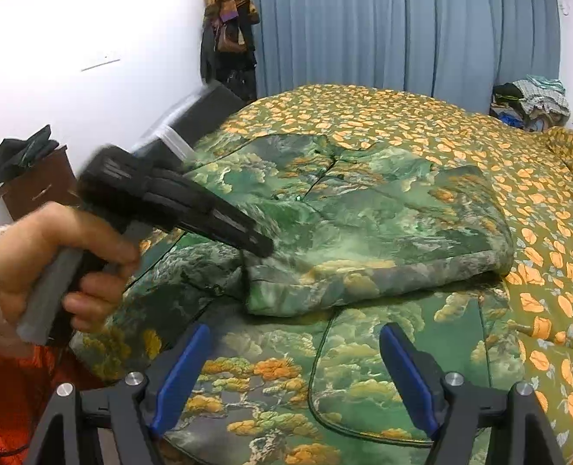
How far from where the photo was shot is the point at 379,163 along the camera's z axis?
474 mm

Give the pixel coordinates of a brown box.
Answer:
(34,181)

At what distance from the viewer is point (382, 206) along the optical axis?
0.954 ft

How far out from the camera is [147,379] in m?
0.068

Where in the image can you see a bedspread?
(559, 211)

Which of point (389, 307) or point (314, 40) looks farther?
point (314, 40)

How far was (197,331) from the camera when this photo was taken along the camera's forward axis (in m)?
0.099

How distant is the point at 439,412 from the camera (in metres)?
0.056

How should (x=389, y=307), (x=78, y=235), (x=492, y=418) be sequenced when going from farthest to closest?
(x=389, y=307) > (x=78, y=235) > (x=492, y=418)

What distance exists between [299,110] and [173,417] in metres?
1.088

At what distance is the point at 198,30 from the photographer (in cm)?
191.7

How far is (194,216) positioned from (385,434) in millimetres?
177

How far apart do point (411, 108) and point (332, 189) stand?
1029mm

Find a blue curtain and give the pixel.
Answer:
(385, 16)

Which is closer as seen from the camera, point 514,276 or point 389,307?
point 389,307

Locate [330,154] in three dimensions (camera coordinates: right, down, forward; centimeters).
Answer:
(8.8, -15.7, 51.8)

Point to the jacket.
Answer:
[364, 233]

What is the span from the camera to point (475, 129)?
92.9cm

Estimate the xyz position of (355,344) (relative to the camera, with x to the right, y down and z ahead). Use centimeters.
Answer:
(5.2, 8.3, 18.3)

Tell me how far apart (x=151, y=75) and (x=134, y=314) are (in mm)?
2277

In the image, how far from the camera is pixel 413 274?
0.690 feet
